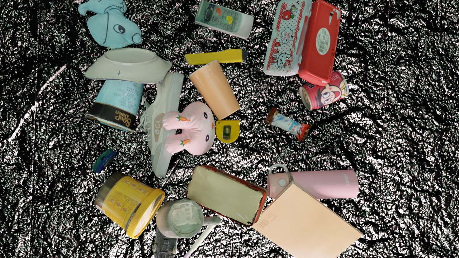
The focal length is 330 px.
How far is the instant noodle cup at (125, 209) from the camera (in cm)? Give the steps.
Edge pixels: (103, 184), (152, 218)
Physical span ≈ 13.3 cm
Span in the image = √((152 − 103)² + (218 − 184)²) = 60 px
Distance = focal length × physical span ÷ span in the image = 330 × 13.3 ÷ 60 = 73.2 cm
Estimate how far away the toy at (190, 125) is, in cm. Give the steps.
Edge pixels: (195, 101), (195, 155)
Physical span ≈ 11.8 cm
Span in the image = 155 − 101 = 54 px
Distance = focal length × physical span ÷ span in the image = 330 × 11.8 ÷ 54 = 72.1 cm
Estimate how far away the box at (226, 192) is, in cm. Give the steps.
Edge pixels: (190, 180), (261, 210)
Physical span ≈ 17.1 cm
Span in the image = √((261 − 190)² + (210 − 180)²) = 77 px
Distance = focal length × physical span ÷ span in the image = 330 × 17.1 ÷ 77 = 73.3 cm
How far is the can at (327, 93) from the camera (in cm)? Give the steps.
Edge pixels: (302, 100), (346, 80)
Physical span ≈ 11.2 cm
Span in the image = √((346 − 302)² + (100 − 80)²) = 48 px
Distance = focal length × physical span ÷ span in the image = 330 × 11.2 ÷ 48 = 77.0 cm
